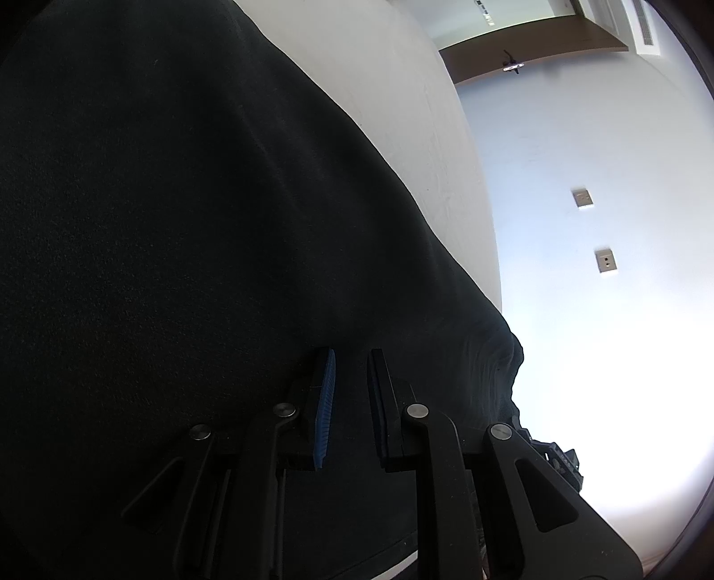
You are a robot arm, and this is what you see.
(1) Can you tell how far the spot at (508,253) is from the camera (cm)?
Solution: 123.6 cm
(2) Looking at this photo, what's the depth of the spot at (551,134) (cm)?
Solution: 119.5 cm
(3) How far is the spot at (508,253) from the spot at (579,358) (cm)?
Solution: 63.7 cm
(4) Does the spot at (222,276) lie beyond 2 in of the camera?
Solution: yes
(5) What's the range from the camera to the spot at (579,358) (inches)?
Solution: 35.8 in
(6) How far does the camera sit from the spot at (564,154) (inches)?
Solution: 43.8 in
